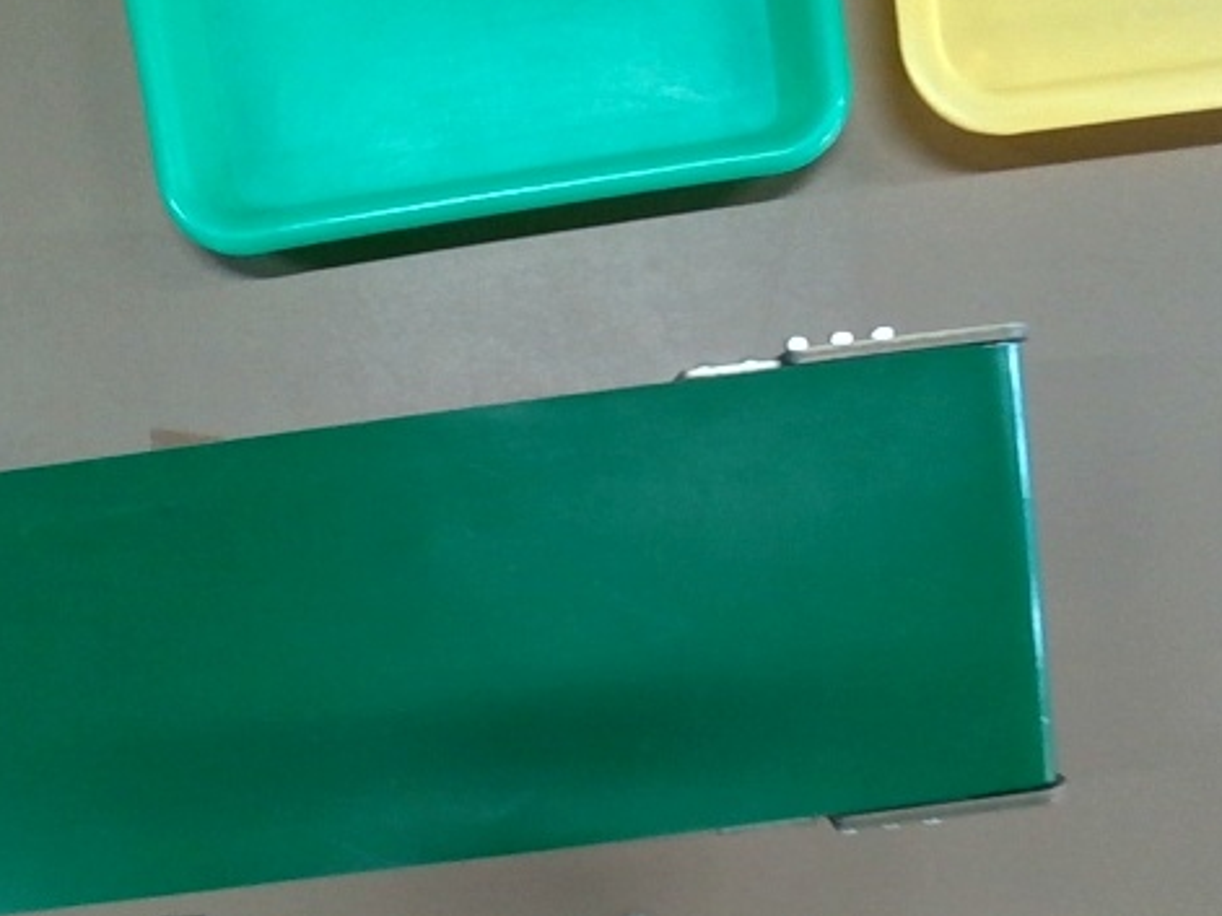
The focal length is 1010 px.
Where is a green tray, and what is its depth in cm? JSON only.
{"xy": [333, 99], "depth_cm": 38.2}
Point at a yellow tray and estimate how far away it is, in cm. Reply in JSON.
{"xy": [1015, 42], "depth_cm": 37.7}
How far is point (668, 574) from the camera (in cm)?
32.9
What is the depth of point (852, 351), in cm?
32.2
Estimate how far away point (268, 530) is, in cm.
32.8
